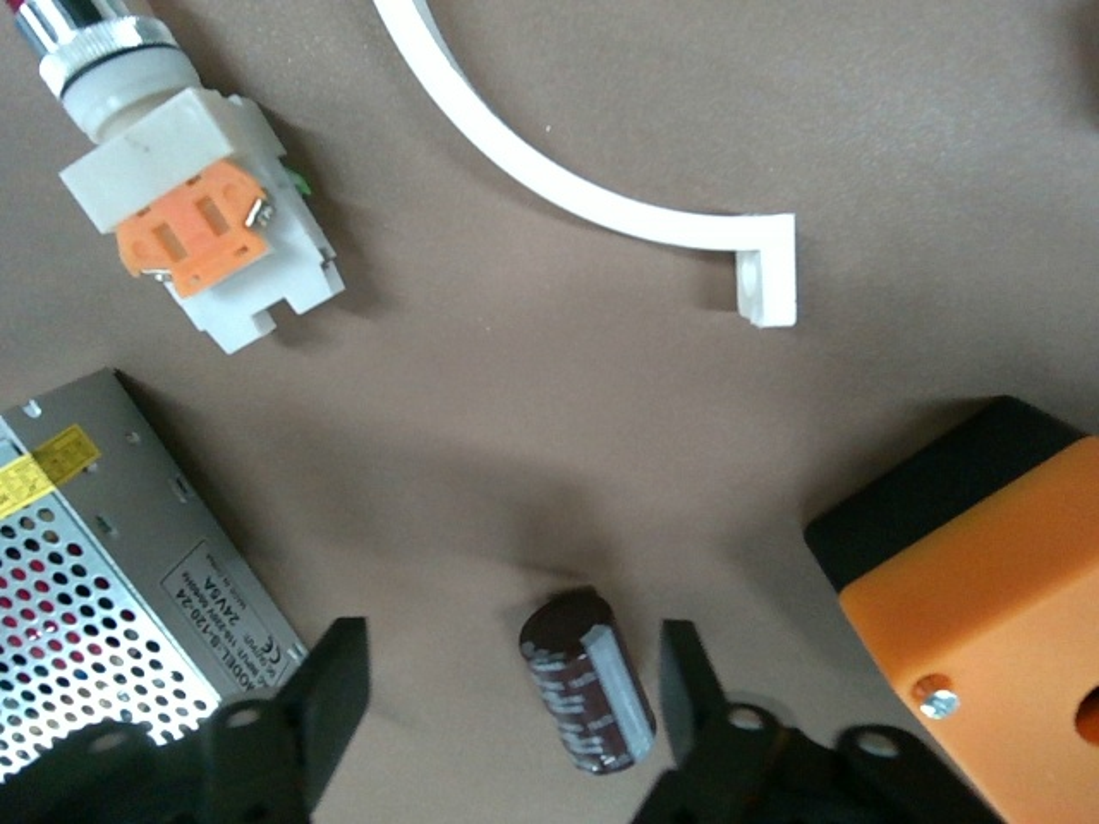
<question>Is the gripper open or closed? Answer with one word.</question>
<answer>Open</answer>
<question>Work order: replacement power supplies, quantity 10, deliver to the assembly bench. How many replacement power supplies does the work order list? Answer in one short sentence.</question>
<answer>The work order lists 10 replacement power supplies.</answer>
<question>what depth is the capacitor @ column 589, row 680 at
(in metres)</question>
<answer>0.179 m or so.</answer>
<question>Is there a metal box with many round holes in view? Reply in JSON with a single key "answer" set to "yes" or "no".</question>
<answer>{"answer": "yes"}</answer>
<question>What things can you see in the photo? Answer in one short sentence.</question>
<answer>I can see a push-button switch, a curved white part, a power supply, a capacitor, an orange and black object, and the gripper's black fingers.</answer>
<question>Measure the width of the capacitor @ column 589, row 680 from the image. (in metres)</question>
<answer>Somewhere near 0.026 m.</answer>
